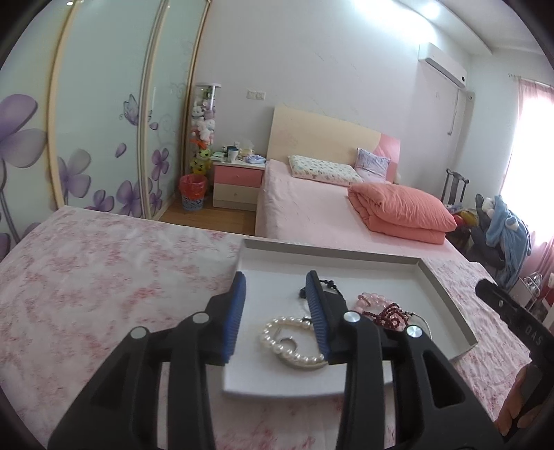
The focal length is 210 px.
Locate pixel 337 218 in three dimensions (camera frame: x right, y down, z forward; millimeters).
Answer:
(361, -43, 1218)

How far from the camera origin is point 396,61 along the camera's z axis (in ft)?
5.16

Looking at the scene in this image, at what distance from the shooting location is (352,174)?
5.894 feet

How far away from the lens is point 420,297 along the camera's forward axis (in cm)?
28.1

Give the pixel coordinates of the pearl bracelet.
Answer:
(287,341)

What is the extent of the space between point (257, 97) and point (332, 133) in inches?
32.95

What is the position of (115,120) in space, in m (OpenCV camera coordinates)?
(-0.889, -0.583, 0.812)

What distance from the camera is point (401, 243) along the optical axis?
1089 millimetres

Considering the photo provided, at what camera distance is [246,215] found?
76.35 inches

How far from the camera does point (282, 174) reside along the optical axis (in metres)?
1.74

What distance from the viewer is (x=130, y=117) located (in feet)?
3.12

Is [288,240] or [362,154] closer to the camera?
[288,240]

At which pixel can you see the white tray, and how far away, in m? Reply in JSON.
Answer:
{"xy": [446, 305], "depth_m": 0.239}

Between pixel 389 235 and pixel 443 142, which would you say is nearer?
pixel 389 235

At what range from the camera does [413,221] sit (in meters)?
1.07

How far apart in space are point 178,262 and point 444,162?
3.30 meters

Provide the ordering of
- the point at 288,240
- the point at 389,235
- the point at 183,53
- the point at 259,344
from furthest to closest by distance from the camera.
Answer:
the point at 183,53 → the point at 389,235 → the point at 288,240 → the point at 259,344

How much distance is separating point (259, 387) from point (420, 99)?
2.94m

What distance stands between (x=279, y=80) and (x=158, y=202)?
5.278ft
